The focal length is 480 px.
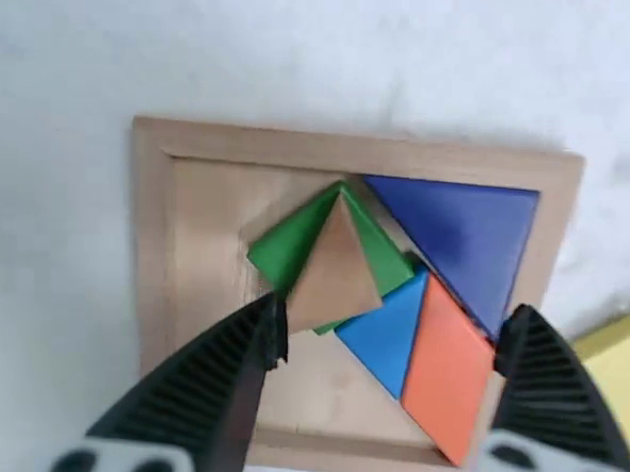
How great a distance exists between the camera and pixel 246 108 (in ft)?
0.467

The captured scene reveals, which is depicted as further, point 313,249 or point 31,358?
point 31,358

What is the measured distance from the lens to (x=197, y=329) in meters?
0.167

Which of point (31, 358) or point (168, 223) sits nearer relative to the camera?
point (168, 223)

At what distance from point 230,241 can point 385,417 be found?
3.35 inches

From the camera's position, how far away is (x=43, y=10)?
13.6cm

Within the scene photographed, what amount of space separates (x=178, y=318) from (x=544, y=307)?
12.0cm

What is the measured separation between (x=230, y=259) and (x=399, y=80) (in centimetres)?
7.5

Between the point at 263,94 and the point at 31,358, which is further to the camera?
the point at 31,358

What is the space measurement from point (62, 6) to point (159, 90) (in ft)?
0.114

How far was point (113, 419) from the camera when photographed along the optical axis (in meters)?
0.085

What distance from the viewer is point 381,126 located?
0.142 metres

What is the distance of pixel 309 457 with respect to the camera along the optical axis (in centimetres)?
18.3

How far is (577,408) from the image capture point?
88mm

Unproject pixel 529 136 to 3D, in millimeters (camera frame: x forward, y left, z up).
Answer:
(139, -61, 28)

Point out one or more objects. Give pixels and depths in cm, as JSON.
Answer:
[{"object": "dark blue triangle", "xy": [458, 236], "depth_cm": 14.6}, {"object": "tan triangle", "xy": [334, 270], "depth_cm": 14.4}, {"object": "square wooden tray", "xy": [159, 202], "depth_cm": 15.0}]

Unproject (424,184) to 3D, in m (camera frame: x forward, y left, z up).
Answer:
(0.139, -0.031, 0.015)

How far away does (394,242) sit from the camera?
0.494 ft
